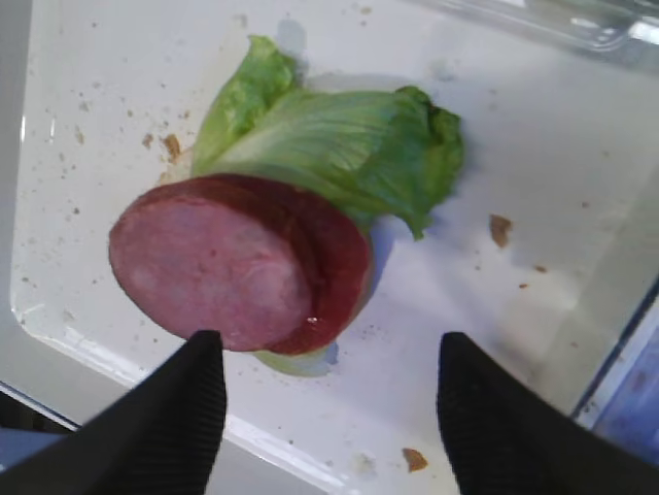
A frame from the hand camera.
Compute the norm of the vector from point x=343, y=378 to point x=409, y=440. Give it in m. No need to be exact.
0.04 meters
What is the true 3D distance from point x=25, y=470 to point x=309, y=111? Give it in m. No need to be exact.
0.12 meters
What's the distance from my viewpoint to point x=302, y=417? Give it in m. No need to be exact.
0.22 meters
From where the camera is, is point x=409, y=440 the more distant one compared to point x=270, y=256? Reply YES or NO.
YES
